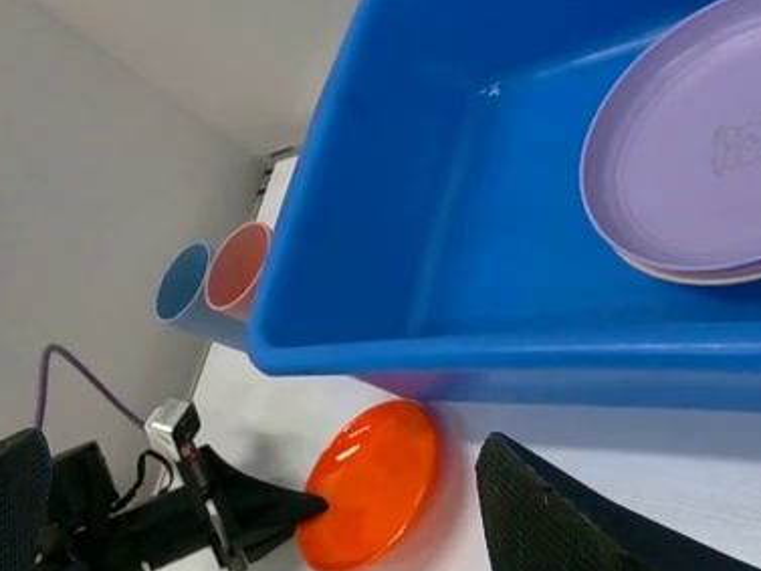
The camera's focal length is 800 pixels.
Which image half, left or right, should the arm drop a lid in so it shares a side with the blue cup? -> left
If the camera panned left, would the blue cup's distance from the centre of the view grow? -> no
